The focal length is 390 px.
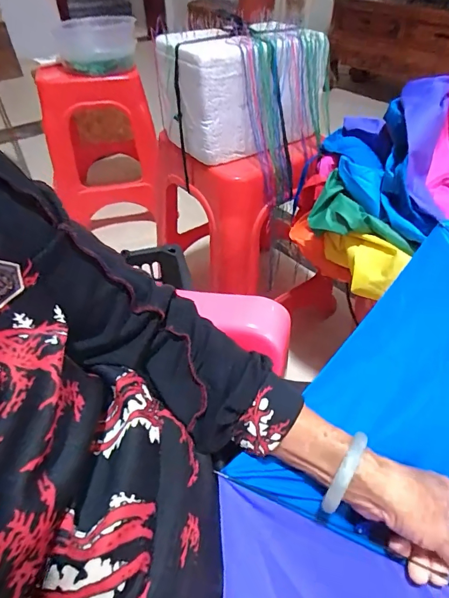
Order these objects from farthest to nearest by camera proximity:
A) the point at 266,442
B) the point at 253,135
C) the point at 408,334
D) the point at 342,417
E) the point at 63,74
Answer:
the point at 63,74
the point at 253,135
the point at 408,334
the point at 342,417
the point at 266,442

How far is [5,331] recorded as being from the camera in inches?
9.56

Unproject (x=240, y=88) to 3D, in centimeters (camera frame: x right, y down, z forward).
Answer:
(2.6, -34.2, 61.4)

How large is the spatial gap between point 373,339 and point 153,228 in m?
1.074

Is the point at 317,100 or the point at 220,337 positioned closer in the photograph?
the point at 220,337

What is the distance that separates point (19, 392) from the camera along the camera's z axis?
23.6cm

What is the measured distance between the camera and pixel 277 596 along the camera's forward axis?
30.0 cm

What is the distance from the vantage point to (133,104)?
115.5cm

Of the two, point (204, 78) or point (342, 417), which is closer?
point (342, 417)

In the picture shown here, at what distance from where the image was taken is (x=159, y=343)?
0.333 meters

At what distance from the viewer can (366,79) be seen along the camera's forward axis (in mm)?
2296

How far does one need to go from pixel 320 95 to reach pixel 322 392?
591 millimetres

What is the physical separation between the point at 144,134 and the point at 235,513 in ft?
3.820

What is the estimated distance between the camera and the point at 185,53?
58.6 centimetres

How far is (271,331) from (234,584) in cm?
20.9

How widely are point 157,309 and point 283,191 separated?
0.511 meters

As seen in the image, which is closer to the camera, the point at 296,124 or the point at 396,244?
the point at 396,244

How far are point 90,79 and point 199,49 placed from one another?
2.020 feet

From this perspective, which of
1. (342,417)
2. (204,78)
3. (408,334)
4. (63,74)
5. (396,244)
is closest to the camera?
(342,417)

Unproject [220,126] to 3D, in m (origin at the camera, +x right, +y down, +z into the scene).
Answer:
(-0.006, -0.291, 0.641)

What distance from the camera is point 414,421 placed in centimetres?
39.0

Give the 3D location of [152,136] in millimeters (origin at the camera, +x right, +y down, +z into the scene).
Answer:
(-225, -519, 1240)

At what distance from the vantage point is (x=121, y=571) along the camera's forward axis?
0.214m
